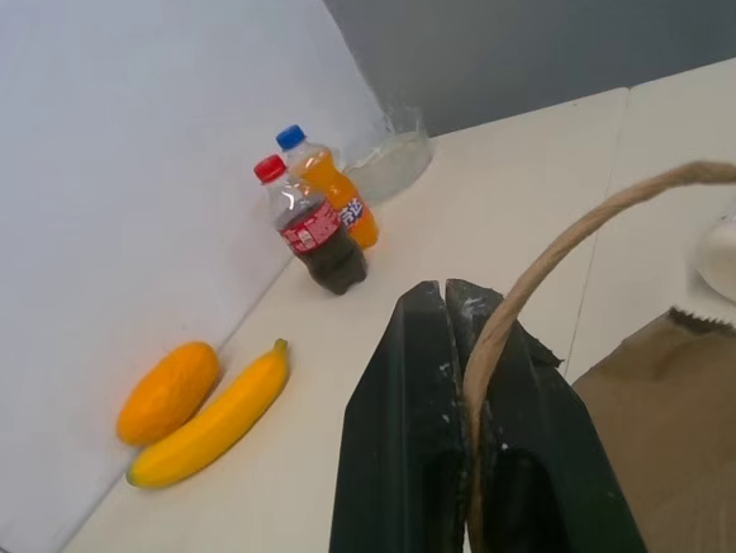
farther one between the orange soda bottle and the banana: orange soda bottle
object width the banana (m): 0.038
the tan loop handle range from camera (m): 0.070
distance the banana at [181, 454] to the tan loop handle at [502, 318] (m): 0.429
